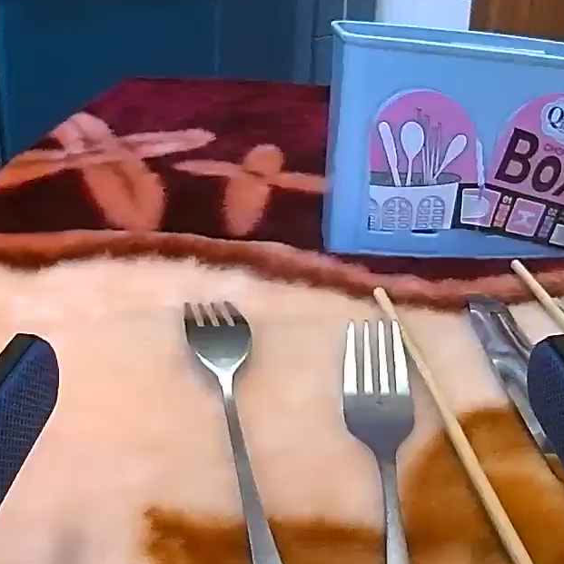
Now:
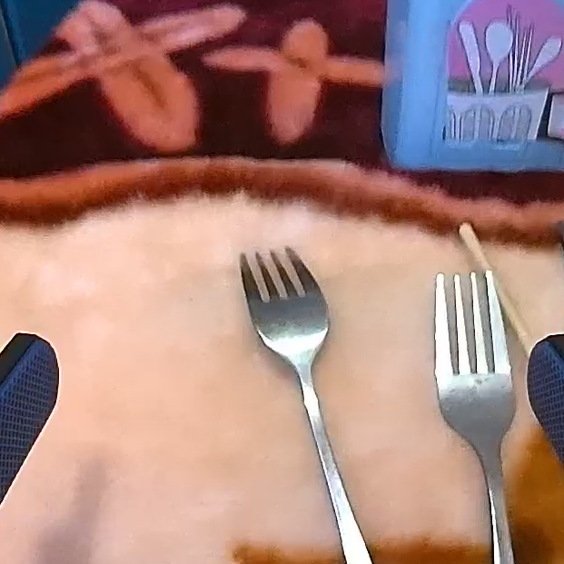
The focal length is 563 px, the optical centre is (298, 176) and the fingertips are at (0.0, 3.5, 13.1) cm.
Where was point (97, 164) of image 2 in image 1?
[73, 230]
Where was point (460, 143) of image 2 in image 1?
[382, 232]
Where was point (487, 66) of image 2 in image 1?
[403, 161]
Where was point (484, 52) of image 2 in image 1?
[400, 148]
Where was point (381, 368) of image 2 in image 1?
[294, 385]
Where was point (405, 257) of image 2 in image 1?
[324, 310]
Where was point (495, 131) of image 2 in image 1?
[413, 220]
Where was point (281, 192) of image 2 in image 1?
[224, 260]
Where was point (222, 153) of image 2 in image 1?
[180, 231]
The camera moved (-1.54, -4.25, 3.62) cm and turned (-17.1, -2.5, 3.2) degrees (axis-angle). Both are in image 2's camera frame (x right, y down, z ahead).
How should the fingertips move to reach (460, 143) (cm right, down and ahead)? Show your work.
Same point in image 1: (382, 232)
Lens distortion: small
Corrected for the turn = (382, 232) rotated by (17.1, 2.5, -3.2) degrees = (407, 56)
Parallax in y = 56 - 143 = -87 px
Pixels from centre = 56 - 176 = -120 px
Depth = (focal length * move down - pixels from centre * move ahead) / parallax = (563 * (-4.25) - (-120) * 3.62) / (-87) = (-2392.75 - (-434.4)) / (-87) = -1958.35 / (-87) = 22.5 cm
Right of the camera: about 6.7 cm
Down from the camera: about -1.4 cm
From the fingertips = (right, down, depth) - fingertips = (6.7, -1.4, 22.5) - (0.0, 3.5, 13.1) = (6.7, -4.9, 9.4) cm
If I closed now, would that point be between the fingertips? no
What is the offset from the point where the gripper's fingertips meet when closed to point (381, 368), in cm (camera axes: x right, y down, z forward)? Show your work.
Same point in image 1: (294, 385)
Lens distortion: small
Corrected for the turn = (294, 385) rotated by (17.1, 2.5, -3.2) degrees = (325, 208)
Parallax in y = 208 - 368 = -160 px
Pixels from centre = 208 - 176 = 32 px
Depth = (focal length * move down - pixels from centre * move ahead) / parallax = (563 * (-4.25) - 32 * 3.62) / (-160) = (-2392.75 - 115.84) / (-160) = -2508.59 / (-160) = 15.7 cm
Right of the camera: about 2.4 cm
Down from the camera: about 5.6 cm
From the fingertips = (right, down, depth) - fingertips = (2.4, 5.6, 15.7) - (0.0, 3.5, 13.1) = (2.4, 2.1, 2.6) cm
If I closed now, would that point be between the fingertips? no
